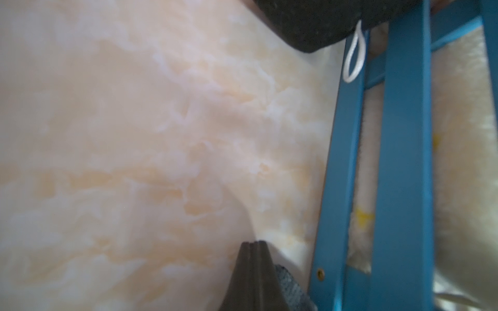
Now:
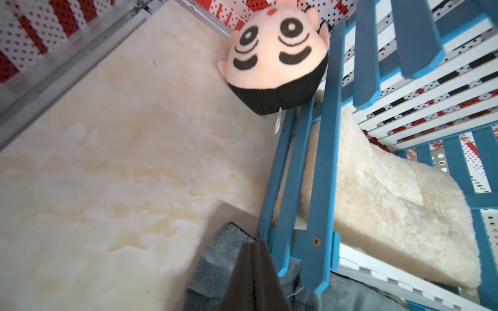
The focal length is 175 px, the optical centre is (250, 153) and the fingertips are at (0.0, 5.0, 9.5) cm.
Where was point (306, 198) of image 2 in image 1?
[463, 232]
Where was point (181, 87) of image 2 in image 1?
[156, 8]
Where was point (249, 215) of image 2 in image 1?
[300, 237]
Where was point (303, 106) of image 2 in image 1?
[395, 21]
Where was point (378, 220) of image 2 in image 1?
out of view
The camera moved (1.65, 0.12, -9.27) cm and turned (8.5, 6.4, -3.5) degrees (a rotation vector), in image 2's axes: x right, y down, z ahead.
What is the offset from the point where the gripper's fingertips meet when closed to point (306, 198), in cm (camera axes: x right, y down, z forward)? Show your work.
Match in image 1: (463, 232)
Lens distortion: small
Corrected for the turn = (463, 232) rotated by (-8.5, -6.4, 3.5) degrees = (429, 266)
Parallax in x = 429 − 306 = 123 px
Pixels from centre = 429 − 250 = 179 px
Depth = (focal length × move right − pixels from centre × move ahead) ÷ parallax = (175 × 1.65 − 179 × (-9.27)) ÷ 123 = (288.75 − (-1659.33)) ÷ 123 = 1948.08 ÷ 123 = 15.8 cm
Right of the camera ≈ 5.0 cm
Down from the camera ≈ 3.8 cm
Offset = (right, down, depth) − fingertips = (5.0, 3.8, 15.8) − (0.0, 5.0, 9.5) = (5.0, -1.2, 6.3) cm
Between the fingers? no
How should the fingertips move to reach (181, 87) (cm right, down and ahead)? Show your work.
Match in image 1: (156, 8)
Lens distortion: small
Corrected for the turn = (156, 8) rotated by (-8.5, -6.4, 3.5) degrees = (149, 35)
Parallax in y = 35 − 87 = -52 px
Pixels from centre = 35 − 153 = -118 px
Depth = (focal length × move down − pixels from centre × move ahead) ÷ parallax = (175 × 0.12 − (-118) × (-9.27)) ÷ (-52) = (21 − 1093.86) ÷ (-52) = -1072.86 ÷ (-52) = 20.6 cm
Right of the camera ≈ -8.3 cm
Down from the camera ≈ -7.3 cm
Offset = (right, down, depth) − fingertips = (-8.3, -7.3, 20.6) − (0.0, 5.0, 9.5) = (-8.3, -12.3, 11.1) cm
Between the fingers? no
